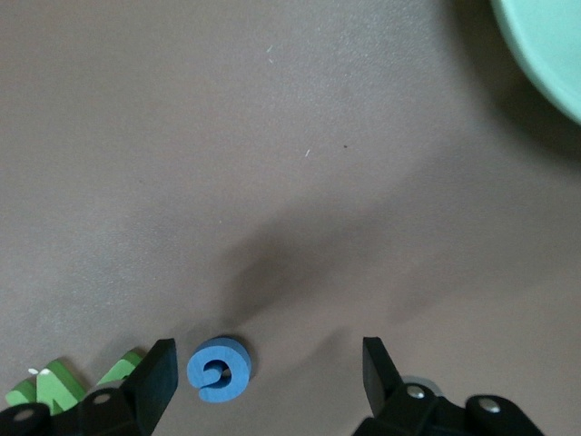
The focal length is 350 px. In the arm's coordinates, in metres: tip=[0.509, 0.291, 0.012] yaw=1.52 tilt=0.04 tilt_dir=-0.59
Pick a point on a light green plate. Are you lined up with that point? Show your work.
Light green plate: at (541, 29)
Where the gripper would land: (272, 329)
Error right in the image ≈ 0.120 m
Error up in the image ≈ 0.141 m
Image right, in the arm's axes = (cos(yaw), sin(yaw)) = (cos(1.52), sin(1.52)) = (0.051, 0.999)
Image up, in the arm's axes = (-sin(yaw), cos(yaw)) = (-0.999, 0.051)
Move = error right · image right + error up · image up = 0.120 · (0.051, 0.999) + 0.141 · (-0.999, 0.051) = (-0.135, 0.127) m
New position = tip + move = (0.509, 0.291) + (-0.135, 0.127) = (0.374, 0.418) m
Length of the move = √((-0.135)² + 0.127²) = 0.185 m
Lined up (within 0.02 m)? 0.185 ≥ 0.02, so no
